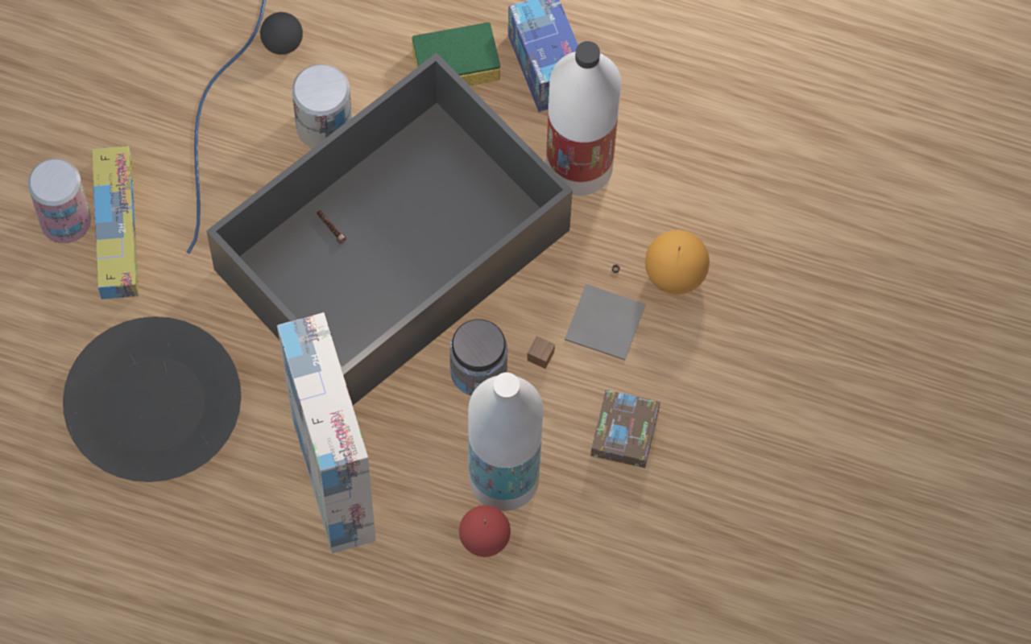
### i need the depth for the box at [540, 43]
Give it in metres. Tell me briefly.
About 3.86 m.

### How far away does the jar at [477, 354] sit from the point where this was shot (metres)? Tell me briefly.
About 3.67 m from the camera.

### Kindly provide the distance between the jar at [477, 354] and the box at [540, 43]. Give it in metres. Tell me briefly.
Roughly 0.45 m in a straight line.

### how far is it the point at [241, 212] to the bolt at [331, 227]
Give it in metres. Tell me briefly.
Best guess: 0.15 m.

